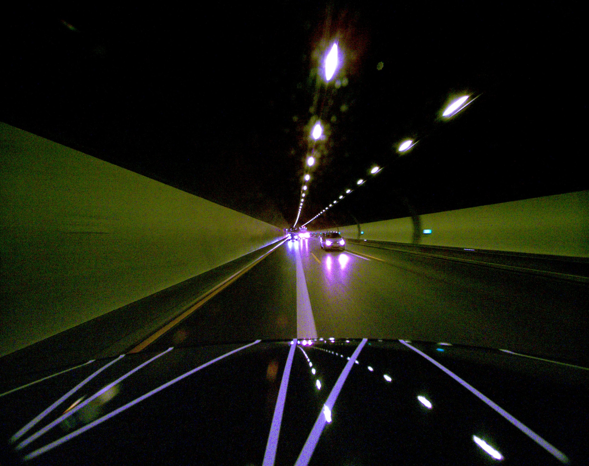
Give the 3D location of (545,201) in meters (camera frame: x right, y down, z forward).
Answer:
(12.68, -1.70, 10.49)

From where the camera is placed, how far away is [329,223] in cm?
7210

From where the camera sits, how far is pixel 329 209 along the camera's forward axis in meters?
52.5

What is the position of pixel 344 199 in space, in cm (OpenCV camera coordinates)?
(869, -625, 3651)

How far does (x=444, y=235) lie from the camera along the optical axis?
1792cm

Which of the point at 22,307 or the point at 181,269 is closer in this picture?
the point at 22,307

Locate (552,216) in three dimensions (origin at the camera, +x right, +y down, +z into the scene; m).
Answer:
(12.87, -0.93, 10.38)

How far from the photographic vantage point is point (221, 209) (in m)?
10.6

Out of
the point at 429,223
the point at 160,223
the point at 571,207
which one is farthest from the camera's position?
the point at 429,223

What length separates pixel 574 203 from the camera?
944 cm

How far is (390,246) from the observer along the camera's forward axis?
53.3 feet

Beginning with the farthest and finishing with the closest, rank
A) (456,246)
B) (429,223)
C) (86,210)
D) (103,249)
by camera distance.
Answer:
(429,223), (456,246), (103,249), (86,210)

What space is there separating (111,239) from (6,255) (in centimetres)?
163

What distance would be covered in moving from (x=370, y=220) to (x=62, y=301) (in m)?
35.5

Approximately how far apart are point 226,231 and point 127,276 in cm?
710

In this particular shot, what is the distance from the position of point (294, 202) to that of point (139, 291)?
3345 centimetres

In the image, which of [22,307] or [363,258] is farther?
[363,258]

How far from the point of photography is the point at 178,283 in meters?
6.38

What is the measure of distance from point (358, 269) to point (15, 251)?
8.68 meters

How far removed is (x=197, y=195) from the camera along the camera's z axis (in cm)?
786

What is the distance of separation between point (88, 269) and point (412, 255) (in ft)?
45.9

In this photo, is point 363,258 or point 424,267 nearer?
point 424,267

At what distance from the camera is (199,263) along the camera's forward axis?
8.01m
